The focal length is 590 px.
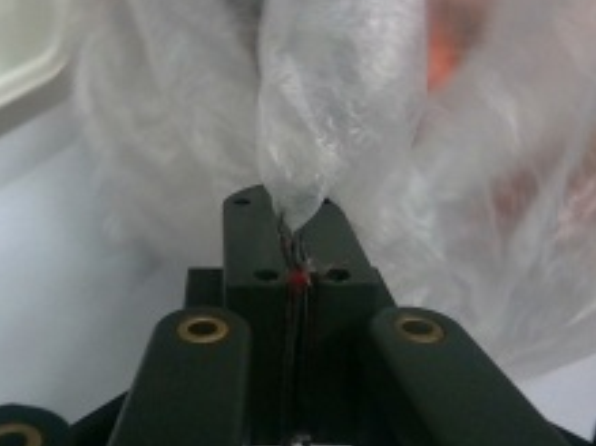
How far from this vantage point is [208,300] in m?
0.087

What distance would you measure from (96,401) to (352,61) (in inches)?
3.92

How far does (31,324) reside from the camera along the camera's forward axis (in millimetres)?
148

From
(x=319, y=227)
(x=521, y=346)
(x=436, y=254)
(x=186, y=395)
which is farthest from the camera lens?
(x=521, y=346)

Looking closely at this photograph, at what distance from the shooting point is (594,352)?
0.189 meters

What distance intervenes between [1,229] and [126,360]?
5.4 cm

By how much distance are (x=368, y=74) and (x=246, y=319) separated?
0.188 feet

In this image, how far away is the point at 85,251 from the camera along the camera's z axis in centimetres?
16.4

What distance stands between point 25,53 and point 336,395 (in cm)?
18.1

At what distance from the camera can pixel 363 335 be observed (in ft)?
0.260

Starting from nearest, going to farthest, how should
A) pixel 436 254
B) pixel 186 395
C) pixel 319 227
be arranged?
1. pixel 186 395
2. pixel 319 227
3. pixel 436 254

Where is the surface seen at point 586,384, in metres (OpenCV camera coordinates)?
(0.083, 0.047, 0.185)

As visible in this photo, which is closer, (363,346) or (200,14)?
(363,346)

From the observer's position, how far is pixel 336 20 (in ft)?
0.383

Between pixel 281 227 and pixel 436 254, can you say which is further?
pixel 436 254

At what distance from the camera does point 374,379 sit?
7.4cm

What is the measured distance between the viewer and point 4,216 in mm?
164

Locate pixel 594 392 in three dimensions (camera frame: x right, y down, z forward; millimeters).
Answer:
(85, 49, 184)

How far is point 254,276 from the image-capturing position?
0.084 metres

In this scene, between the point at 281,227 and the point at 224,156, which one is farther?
the point at 224,156

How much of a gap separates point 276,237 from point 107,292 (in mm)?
83

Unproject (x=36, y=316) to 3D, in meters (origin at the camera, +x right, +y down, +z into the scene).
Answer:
(-0.069, 0.025, 0.149)

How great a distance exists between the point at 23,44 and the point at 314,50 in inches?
5.59
